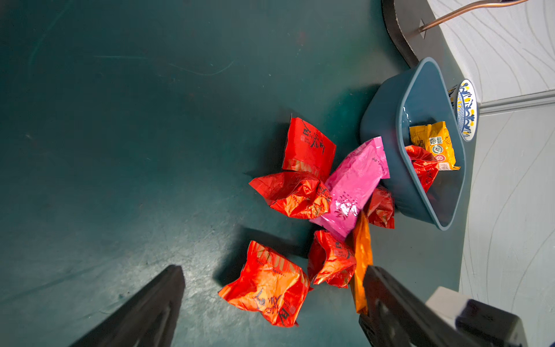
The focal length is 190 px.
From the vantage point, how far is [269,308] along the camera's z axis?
0.182 meters

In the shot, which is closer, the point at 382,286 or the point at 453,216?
the point at 382,286

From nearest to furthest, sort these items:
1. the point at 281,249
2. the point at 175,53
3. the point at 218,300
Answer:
the point at 175,53, the point at 218,300, the point at 281,249

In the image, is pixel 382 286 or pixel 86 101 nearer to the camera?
pixel 382 286

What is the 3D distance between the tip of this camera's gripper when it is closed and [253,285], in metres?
0.093

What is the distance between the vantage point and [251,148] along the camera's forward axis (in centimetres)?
20.1

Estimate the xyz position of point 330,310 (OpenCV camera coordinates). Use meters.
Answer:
(0.077, 0.183, 0.270)

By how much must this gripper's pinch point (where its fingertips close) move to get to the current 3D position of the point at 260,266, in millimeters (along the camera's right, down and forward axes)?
(-13, 31, 79)

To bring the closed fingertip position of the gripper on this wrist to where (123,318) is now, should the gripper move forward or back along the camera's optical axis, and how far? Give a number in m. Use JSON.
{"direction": "back", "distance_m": 0.029}

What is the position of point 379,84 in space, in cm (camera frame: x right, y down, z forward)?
(17.3, -13.2, 32.1)

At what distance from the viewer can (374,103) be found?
276 millimetres

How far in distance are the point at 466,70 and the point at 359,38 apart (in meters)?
0.524

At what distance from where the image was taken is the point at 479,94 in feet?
2.081

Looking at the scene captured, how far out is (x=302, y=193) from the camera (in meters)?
0.180

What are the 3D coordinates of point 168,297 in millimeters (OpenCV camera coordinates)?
(-46, 51, 83)

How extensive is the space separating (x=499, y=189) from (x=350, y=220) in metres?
0.682

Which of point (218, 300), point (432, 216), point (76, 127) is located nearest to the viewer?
point (76, 127)

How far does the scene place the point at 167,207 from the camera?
0.532ft

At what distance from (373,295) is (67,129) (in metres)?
0.205

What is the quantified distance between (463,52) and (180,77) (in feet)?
2.389

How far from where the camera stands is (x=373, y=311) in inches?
3.47

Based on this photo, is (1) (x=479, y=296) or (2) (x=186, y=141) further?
(1) (x=479, y=296)

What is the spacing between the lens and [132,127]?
0.149 m

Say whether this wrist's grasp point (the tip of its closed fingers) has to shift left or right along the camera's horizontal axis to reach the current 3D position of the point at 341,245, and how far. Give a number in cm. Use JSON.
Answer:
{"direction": "right", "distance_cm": 7.5}

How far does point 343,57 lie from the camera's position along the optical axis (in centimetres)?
27.3

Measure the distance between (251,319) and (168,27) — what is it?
0.270 m

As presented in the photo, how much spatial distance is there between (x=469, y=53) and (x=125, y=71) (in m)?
0.776
